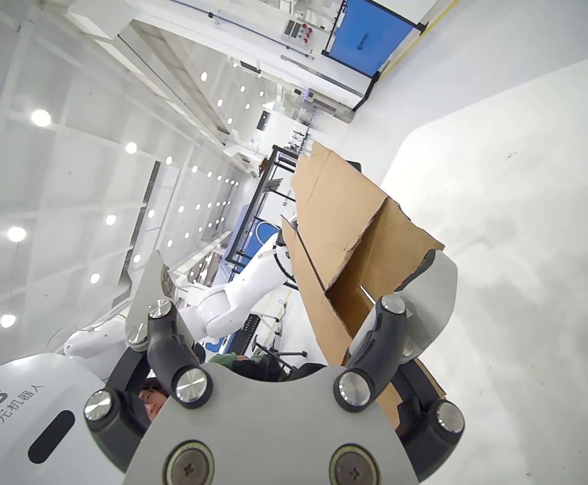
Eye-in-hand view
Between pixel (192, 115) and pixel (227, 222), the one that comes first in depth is pixel (192, 115).
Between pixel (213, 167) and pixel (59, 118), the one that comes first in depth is pixel (59, 118).
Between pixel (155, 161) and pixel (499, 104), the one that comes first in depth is pixel (499, 104).
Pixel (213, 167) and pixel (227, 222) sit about 1.5 metres from each other.
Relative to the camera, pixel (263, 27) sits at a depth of 2.8 metres.
